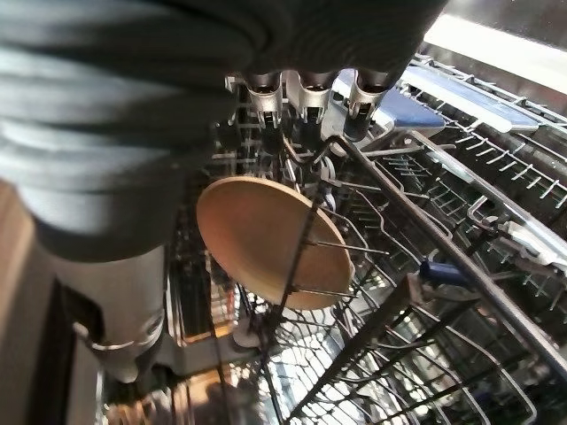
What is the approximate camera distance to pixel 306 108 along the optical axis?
170 mm

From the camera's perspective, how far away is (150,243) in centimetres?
8.9

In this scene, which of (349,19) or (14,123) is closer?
(14,123)

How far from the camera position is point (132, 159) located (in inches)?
2.52

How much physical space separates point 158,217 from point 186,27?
4.8 centimetres

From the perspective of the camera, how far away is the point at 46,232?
0.073m

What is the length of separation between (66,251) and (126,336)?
0.188 feet

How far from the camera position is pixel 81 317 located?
0.339 ft

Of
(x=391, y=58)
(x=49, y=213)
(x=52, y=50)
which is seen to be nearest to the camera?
(x=52, y=50)

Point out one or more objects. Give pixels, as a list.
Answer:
- rack (416,266)
- tan plate (270,239)

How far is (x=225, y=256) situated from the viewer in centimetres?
43.7

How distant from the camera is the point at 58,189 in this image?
0.066 metres

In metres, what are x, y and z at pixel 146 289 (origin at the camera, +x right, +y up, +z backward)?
(-0.047, -0.024, -0.106)

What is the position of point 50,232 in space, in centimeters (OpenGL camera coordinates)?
(-5.7, -0.2, -7.3)

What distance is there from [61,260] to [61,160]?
0.034 metres

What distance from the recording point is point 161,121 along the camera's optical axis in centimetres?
6.1

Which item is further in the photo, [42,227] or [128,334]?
[128,334]

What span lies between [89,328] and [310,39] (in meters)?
0.128
